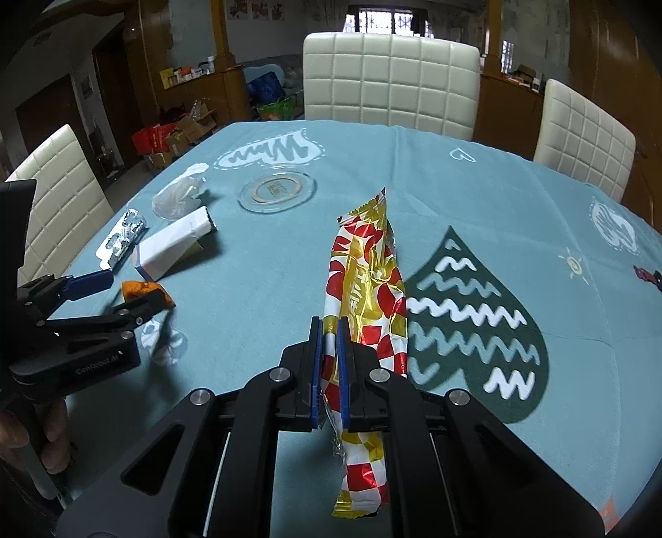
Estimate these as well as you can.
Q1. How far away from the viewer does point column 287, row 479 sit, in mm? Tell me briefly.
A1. That's 98 mm.

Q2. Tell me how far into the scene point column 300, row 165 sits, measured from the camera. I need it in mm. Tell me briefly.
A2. Depth: 304 mm.

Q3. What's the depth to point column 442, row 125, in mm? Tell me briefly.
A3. The camera is 455 mm from point column 442, row 125.

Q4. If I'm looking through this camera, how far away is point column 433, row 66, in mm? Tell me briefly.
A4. Roughly 374 mm.

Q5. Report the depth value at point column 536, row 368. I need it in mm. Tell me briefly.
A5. It's about 124 mm away.

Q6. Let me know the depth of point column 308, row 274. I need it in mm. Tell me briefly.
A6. Looks like 189 mm.

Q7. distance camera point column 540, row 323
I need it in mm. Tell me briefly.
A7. Approximately 146 mm.

